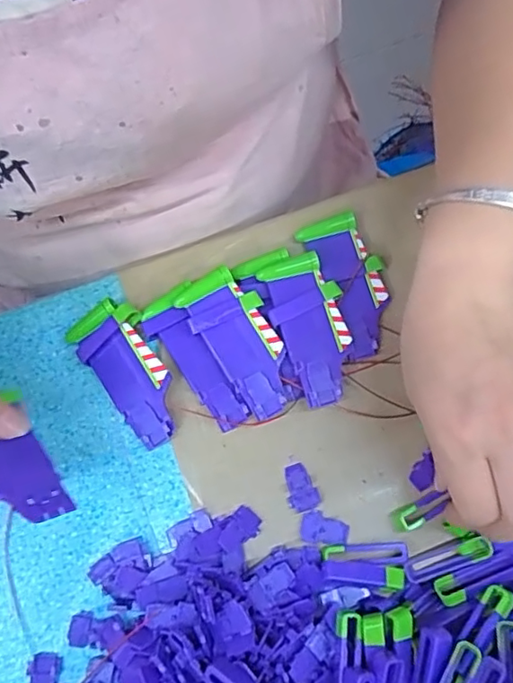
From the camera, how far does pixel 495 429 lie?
252 mm

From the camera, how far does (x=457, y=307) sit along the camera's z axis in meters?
0.266

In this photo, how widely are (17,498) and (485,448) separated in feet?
0.698

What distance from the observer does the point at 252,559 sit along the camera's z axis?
0.316 m

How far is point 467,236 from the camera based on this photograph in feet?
0.881

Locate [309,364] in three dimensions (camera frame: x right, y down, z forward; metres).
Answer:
(0.031, 0.014, 0.330)

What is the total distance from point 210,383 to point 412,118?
0.623m

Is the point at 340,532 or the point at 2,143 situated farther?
the point at 340,532

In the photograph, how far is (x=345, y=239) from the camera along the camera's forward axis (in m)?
0.358

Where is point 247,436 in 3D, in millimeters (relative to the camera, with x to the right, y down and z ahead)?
(-5, 57, 336)

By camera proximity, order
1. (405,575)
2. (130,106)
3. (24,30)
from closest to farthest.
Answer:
(24,30), (130,106), (405,575)

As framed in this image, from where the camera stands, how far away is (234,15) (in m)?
0.231

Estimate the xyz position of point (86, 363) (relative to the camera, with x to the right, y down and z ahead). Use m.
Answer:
(-0.103, 0.013, 0.344)

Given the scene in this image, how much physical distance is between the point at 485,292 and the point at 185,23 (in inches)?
6.79

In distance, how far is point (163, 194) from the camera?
0.332 meters

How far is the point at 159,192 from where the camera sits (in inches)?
12.98

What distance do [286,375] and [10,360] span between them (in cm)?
17.0

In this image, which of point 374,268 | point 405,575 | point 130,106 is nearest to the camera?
point 130,106

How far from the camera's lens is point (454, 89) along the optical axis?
320 mm

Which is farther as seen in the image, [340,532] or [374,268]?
[374,268]

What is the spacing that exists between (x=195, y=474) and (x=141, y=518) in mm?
40

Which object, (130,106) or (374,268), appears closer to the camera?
(130,106)

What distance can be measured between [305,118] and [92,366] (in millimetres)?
215
